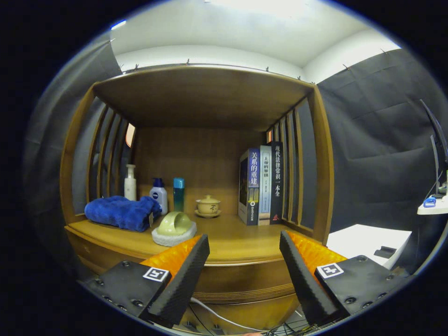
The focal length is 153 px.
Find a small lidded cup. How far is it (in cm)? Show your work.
Location: (208, 205)
Opposite edges: (195, 206), (219, 206)
Size in the image = 219 - 195 = 24 px
Physical size: about 7.9 cm
Distance from the camera = focal length * physical size / size in the image = 153 * 7.9 / 24 = 50.4 cm
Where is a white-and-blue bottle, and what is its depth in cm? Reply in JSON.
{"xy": [159, 194], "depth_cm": 45.8}
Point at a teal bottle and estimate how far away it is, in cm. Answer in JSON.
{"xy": [179, 194], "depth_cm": 47.3}
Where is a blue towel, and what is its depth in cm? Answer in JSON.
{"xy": [119, 212], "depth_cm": 24.1}
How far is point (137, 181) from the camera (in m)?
0.52
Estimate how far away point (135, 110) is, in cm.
35.6
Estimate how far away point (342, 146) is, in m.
1.12
